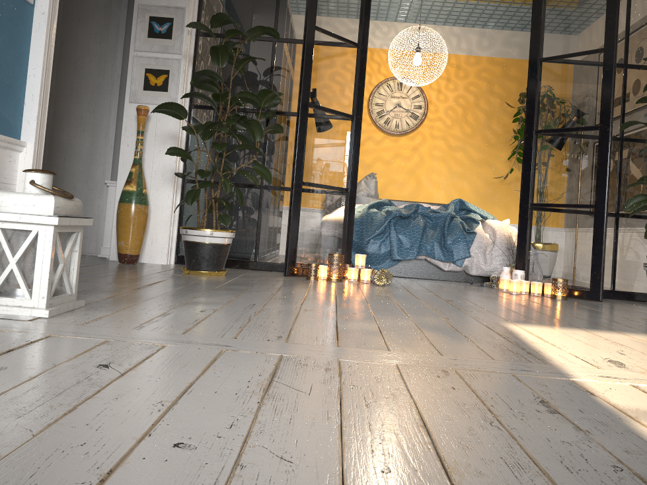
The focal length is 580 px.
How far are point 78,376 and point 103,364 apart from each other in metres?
0.12

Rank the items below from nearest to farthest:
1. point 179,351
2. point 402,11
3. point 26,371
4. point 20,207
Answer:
point 26,371 < point 179,351 < point 20,207 < point 402,11

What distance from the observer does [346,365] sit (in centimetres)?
157

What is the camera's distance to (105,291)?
2609mm

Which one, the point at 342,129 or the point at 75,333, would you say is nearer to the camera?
the point at 75,333

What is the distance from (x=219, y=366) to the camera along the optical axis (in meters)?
1.44

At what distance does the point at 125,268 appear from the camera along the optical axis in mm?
3768

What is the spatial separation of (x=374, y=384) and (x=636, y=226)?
3.80 m

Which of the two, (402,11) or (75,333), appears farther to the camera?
(402,11)

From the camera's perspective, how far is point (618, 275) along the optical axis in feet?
14.6

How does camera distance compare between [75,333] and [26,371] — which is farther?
[75,333]

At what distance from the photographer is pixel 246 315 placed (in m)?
2.27

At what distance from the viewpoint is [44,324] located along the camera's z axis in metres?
1.78

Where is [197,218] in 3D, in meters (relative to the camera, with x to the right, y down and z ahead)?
(-0.83, -0.16, 3.85)

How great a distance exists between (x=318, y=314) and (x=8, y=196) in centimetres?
122

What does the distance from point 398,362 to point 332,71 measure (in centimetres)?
300

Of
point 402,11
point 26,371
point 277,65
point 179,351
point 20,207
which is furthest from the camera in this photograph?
point 402,11

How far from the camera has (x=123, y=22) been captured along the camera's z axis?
4.59 m

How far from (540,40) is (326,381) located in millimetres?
3883

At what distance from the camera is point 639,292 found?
175 inches

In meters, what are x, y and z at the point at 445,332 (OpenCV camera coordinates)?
(0.46, 0.34, 2.24)

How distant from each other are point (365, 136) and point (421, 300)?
4152 millimetres

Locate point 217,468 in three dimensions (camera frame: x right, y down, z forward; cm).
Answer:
(-15, 32, 86)
